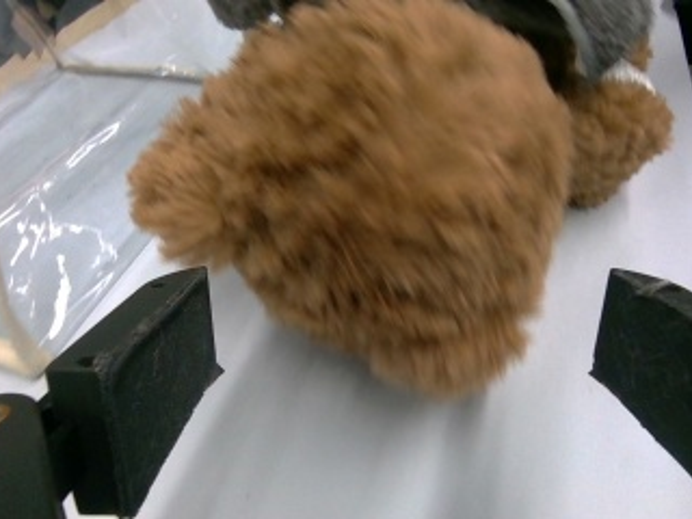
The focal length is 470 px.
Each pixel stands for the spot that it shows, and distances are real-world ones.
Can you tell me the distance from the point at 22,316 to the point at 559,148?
252mm

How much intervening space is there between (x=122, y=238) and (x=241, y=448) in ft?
0.47

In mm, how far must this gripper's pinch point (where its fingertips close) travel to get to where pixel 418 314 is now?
25

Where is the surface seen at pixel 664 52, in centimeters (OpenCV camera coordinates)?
(23.8, -15.4, 33.8)

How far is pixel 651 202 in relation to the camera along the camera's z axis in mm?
245

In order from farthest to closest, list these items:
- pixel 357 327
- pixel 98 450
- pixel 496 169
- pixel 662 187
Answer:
pixel 662 187, pixel 357 327, pixel 496 169, pixel 98 450

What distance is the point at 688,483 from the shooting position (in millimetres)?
159

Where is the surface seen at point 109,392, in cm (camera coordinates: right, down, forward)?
(-3.1, 1.8, 6.3)

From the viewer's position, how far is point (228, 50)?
397 mm

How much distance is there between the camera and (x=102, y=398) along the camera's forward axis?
6.2cm

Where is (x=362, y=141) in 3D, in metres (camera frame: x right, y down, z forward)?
(0.004, -0.032, 0.126)

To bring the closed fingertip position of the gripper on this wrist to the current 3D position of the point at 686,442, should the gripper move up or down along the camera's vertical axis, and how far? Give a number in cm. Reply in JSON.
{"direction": "down", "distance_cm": 2.2}

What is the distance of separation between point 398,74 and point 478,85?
23 millimetres

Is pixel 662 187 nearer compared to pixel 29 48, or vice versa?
pixel 662 187

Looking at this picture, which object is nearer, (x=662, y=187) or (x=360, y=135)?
(x=360, y=135)

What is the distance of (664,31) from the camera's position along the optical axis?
358mm

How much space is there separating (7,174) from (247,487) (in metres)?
0.27

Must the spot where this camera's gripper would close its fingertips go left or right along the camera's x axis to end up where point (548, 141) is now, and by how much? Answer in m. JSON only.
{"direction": "right", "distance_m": 0.045}

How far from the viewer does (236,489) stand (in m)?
0.17

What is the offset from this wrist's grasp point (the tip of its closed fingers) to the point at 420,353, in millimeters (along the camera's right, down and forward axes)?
(9, 21, 28)

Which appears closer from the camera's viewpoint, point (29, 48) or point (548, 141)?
point (548, 141)

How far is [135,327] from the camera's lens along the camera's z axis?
2.83 inches

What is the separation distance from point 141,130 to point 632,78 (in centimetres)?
29.9

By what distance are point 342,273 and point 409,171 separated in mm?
35

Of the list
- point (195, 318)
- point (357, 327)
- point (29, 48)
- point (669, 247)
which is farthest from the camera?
point (29, 48)

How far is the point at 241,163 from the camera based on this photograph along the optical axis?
137 mm

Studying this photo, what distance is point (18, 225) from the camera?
280 mm
